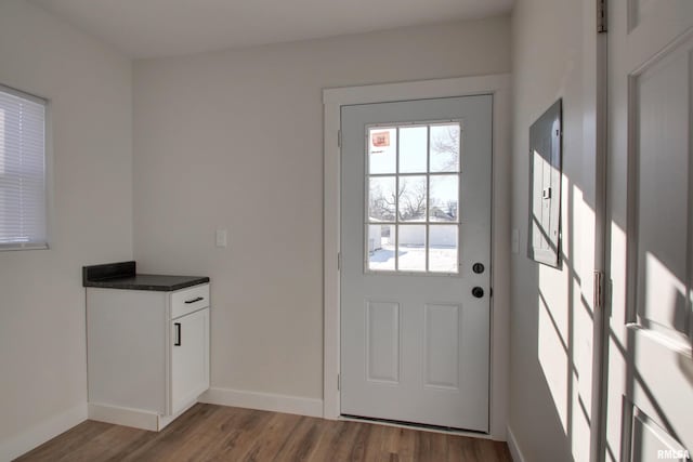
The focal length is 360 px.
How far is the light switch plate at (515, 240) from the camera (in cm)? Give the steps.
Edge pixels: (515, 228), (515, 253)
Real size ≈ 14.6 cm
Size in pixels = 253 − 228 = 25 px
Distance = focal length × real size ÷ size in pixels = 360 × 14.6 ÷ 25 = 210.2 cm
